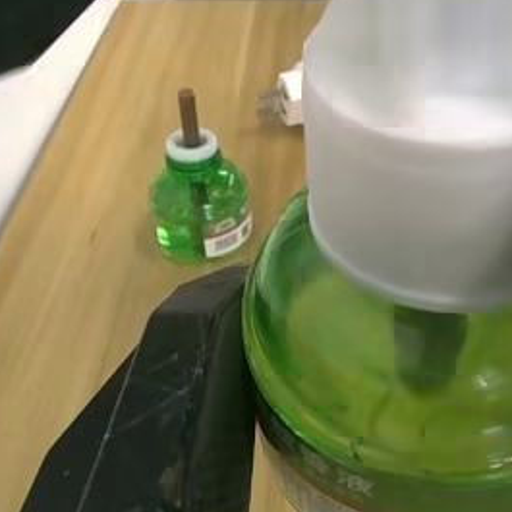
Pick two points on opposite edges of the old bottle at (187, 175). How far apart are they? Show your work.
Physical size ≈ 3.5 cm
Endpoints: (156, 181), (236, 167)
Apparent size = √((236 − 156)² + (181 − 167)²) = 81 px
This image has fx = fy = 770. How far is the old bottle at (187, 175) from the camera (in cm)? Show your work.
Depth = focal length × physical size / apparent size = 770 × 3.5 / 81 = 33.3 cm
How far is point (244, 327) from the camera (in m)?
0.08
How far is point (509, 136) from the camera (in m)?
0.06
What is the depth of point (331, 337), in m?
0.07
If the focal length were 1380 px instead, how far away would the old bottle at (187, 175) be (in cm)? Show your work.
Depth = focal length × physical size / apparent size = 1380 × 3.5 / 81 = 59.6 cm
